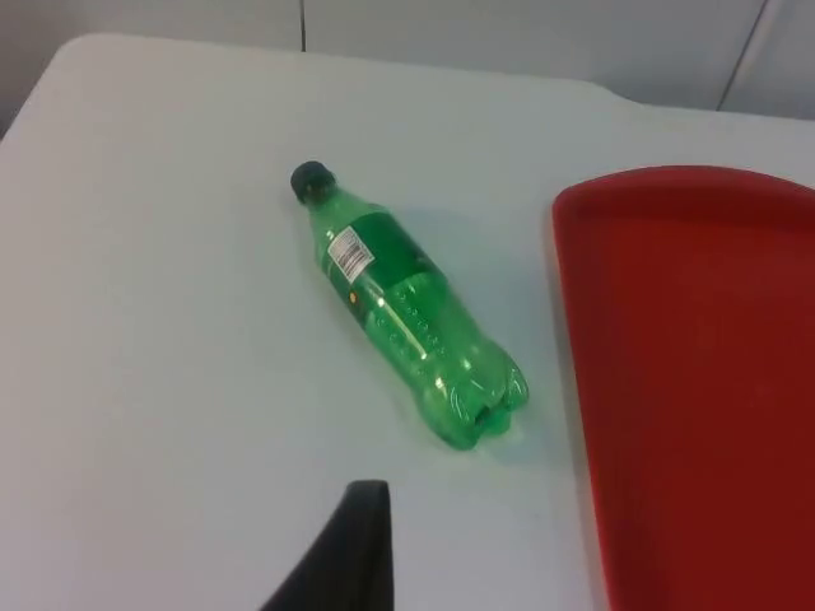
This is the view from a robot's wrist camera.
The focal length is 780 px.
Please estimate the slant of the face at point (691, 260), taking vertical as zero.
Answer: 90°
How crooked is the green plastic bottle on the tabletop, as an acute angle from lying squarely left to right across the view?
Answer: 57°
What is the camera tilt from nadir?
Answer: 41°
